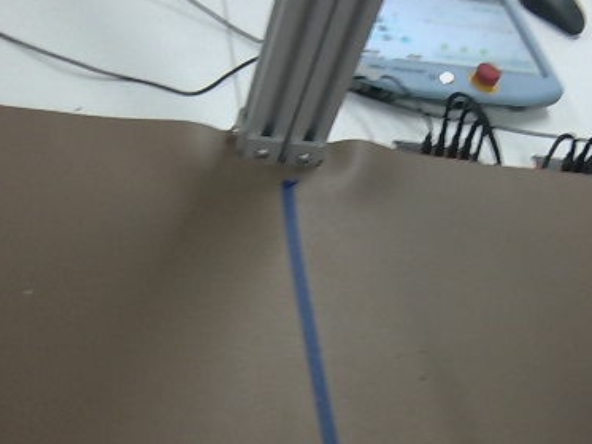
Please determine how far apart the point at x=438, y=222 and the point at x=289, y=306 are.
A: 25.5 centimeters B: 71.9 centimeters C: 15.2 centimeters D: 42.8 centimeters
-> C: 15.2 centimeters
Of the two, the point at x=267, y=297 and the point at x=438, y=222, which is closest to the camera?
A: the point at x=267, y=297 B: the point at x=438, y=222
-> A: the point at x=267, y=297
Distance of the point at x=222, y=197 from camera < 80 centimeters?
A: No B: Yes
-> B: Yes
Camera-to-point at x=40, y=265 range?
A: 200.6 centimeters B: 22.4 centimeters C: 46.5 centimeters D: 96.5 centimeters
-> C: 46.5 centimeters
I need the actual distance from the point at x=222, y=197 to the point at x=35, y=333, not the on-screen one.
A: 15.7 centimeters B: 7.7 centimeters
-> A: 15.7 centimeters
How far off is the point at x=316, y=89 from whoever took this picture?
A: 12.9 centimeters B: 52.3 centimeters C: 20.6 centimeters D: 32.8 centimeters
-> B: 52.3 centimeters
Please tell me the depth of the point at x=35, y=333 as seen from the camera.
A: 43.8 centimeters B: 96.3 centimeters
-> A: 43.8 centimeters
